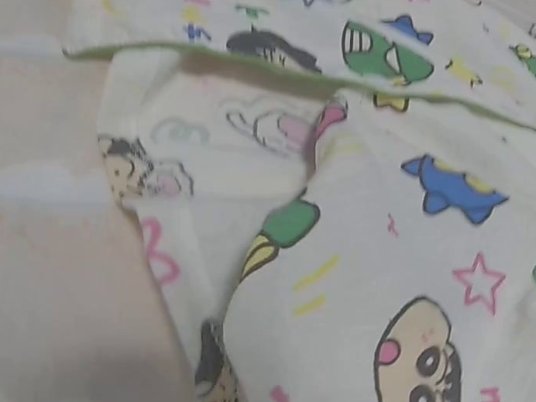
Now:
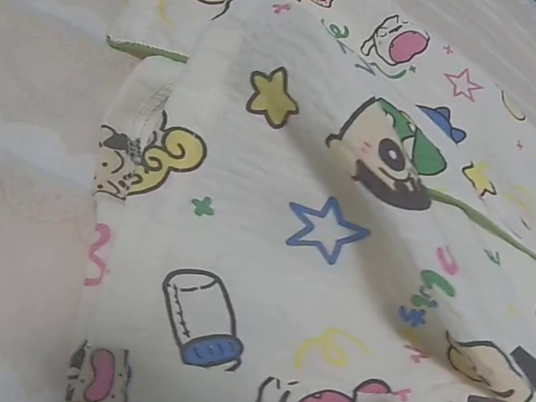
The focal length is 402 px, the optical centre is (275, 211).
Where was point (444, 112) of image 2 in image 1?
[405, 20]
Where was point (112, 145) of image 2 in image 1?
[116, 152]
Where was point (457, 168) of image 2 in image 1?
[442, 67]
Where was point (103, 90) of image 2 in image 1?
[84, 102]
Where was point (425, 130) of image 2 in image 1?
[399, 41]
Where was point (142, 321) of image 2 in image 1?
[221, 310]
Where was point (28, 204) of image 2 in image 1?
[59, 240]
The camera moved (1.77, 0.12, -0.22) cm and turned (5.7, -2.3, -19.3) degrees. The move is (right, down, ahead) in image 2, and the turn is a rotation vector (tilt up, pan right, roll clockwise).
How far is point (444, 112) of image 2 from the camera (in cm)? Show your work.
In image 1: (405, 20)
Lens distortion: too large to triangulate
Estimated depth: about 26.1 cm
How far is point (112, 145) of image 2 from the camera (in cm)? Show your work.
In image 1: (116, 152)
Lens distortion: too large to triangulate
Estimated depth: about 14.0 cm
